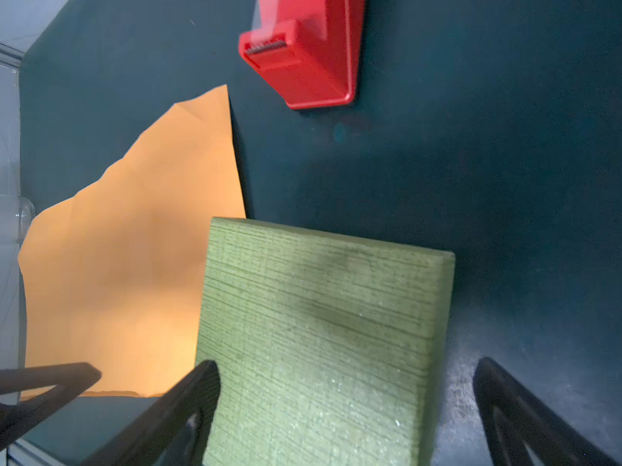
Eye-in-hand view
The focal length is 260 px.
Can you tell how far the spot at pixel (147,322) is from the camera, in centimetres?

34.3 cm

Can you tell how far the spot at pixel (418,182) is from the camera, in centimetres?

16.4 cm

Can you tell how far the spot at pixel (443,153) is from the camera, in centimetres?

15.6 cm

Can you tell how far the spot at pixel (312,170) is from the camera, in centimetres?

21.3 cm

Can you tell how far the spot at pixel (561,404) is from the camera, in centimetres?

12.2 cm

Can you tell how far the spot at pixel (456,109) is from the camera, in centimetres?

15.2 cm

